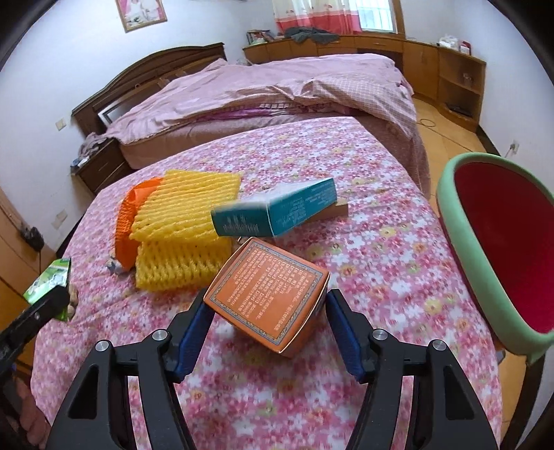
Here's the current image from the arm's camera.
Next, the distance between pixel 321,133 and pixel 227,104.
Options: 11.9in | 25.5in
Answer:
25.5in
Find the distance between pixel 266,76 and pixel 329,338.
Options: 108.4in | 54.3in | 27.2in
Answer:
54.3in
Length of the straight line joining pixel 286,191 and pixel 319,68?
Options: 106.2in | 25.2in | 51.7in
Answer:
51.7in
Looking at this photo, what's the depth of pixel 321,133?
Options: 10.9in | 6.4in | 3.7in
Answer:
10.9in
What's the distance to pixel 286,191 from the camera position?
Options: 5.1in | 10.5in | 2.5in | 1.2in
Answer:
5.1in
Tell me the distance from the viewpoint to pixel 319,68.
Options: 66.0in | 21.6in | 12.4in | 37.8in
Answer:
37.8in
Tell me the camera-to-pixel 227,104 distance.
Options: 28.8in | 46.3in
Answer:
28.8in
